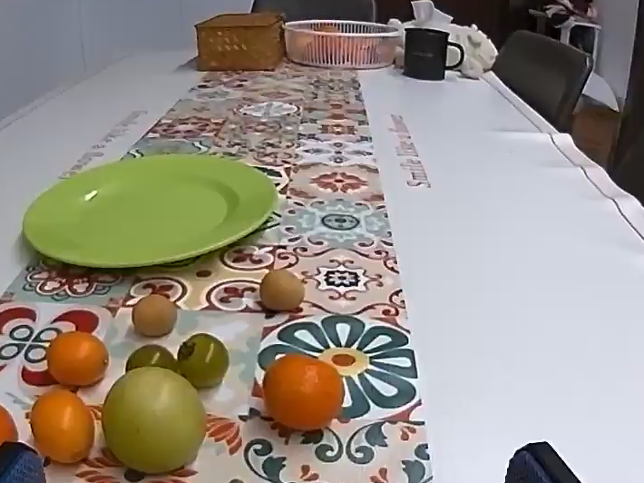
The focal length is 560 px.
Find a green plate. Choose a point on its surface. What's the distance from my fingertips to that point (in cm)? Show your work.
Where the fingertips would meet: at (280, 433), depth: about 12.9 cm
Green plate: at (159, 209), depth: about 48.8 cm
Ahead = object depth - fingertip depth = 48.8 - 12.9 = 35.9 cm
Right of the fingertips: about -10.5 cm
Down from the fingertips: about -9.9 cm
Straight-line distance = sqrt(ahead^2 + right^2 + down^2) = sqrt(35.9^2 + (-10.5)^2 + (-9.9)^2) = 38.7 cm
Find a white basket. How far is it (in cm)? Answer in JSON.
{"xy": [310, 41], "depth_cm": 106.5}
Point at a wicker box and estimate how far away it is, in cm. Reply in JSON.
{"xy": [229, 41], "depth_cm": 102.8}
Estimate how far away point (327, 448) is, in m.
0.27
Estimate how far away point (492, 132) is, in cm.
72.1
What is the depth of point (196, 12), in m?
1.99
